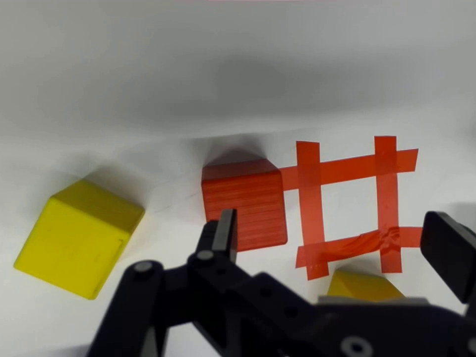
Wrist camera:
[request] Looking at the lookalike yellow block seen at (88, 221), how wide is it, in centimetres?
[reply] 4.9
[request] What distance is the lookalike yellow block seen at (88, 221) from the camera at, in centimetres?
[reply] 19.6
